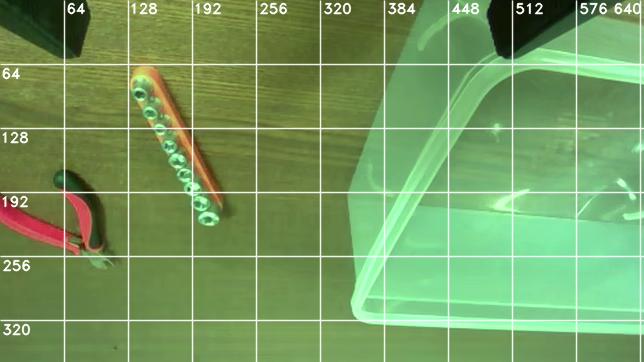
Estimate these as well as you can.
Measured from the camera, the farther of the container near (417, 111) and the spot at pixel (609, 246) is the spot at pixel (609, 246).
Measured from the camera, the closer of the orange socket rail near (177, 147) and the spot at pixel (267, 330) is the orange socket rail near (177, 147).
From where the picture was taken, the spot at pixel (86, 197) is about twenty-nine centimetres away.
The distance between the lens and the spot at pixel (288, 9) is twenty-three centimetres.
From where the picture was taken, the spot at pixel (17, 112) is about twenty-five centimetres away.
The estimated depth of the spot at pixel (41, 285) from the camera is thirty-seven centimetres.
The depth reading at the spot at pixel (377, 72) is twenty-six centimetres.
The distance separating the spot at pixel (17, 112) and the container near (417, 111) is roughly twenty-four centimetres.
